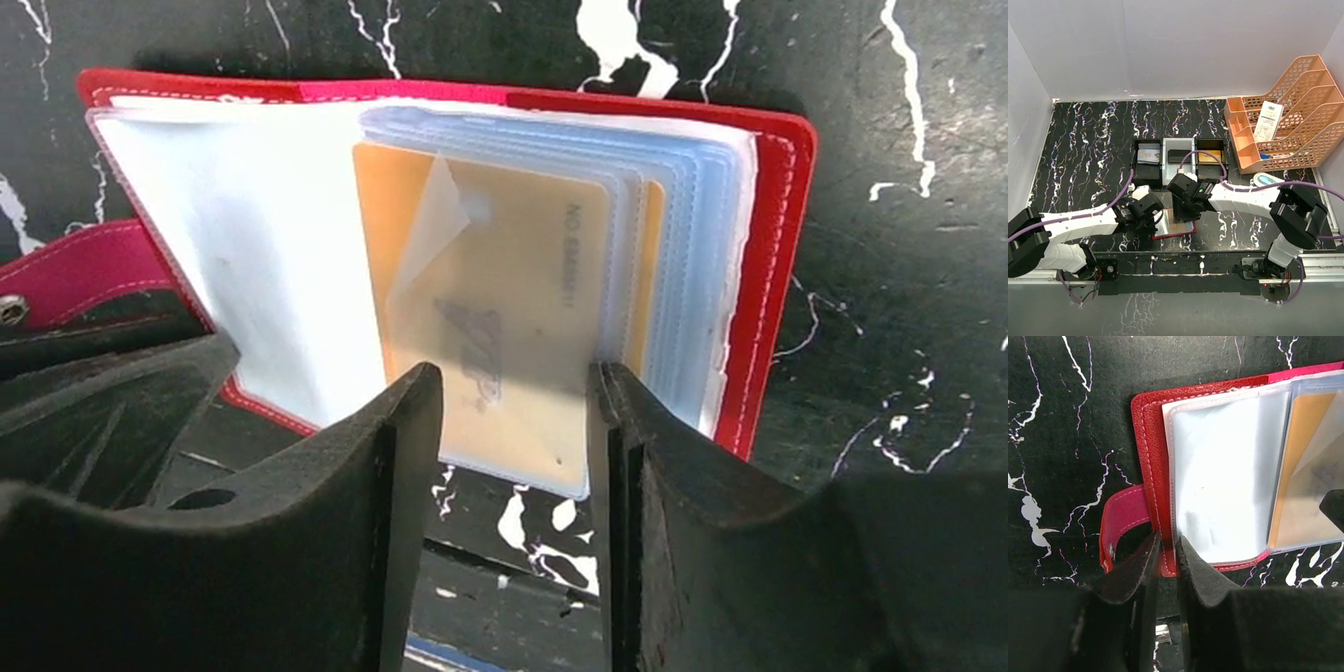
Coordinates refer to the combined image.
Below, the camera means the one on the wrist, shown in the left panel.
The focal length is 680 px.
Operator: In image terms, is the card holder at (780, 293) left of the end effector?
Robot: No
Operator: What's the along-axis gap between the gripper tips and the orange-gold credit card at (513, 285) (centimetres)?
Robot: 1.3
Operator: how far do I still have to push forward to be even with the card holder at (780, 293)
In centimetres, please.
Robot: 0.7
